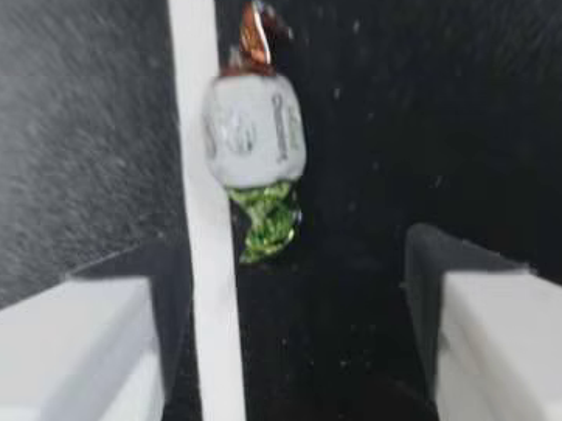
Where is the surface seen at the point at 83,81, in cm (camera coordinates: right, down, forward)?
(-4.0, -2.6, 20.4)

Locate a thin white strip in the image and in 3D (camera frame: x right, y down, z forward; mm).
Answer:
(197, 80), at (-17, -26, 202)

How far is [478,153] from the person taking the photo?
204 mm

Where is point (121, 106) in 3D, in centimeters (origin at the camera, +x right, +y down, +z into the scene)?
(-3.2, -2.1, 20.3)

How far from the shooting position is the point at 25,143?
20.4cm

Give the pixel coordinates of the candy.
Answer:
(255, 135)

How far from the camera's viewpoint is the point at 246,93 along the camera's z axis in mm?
186

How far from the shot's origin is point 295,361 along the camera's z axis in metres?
0.201

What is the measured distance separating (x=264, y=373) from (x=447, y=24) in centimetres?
8.1

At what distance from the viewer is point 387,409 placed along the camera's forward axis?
200mm

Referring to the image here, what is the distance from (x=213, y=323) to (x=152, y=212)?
0.026 metres

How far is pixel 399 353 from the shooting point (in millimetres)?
200

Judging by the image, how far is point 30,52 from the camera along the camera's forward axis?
0.205 m

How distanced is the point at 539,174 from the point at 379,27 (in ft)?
0.147

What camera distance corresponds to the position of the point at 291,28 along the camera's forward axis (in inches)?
7.96

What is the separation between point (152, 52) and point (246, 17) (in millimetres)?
20
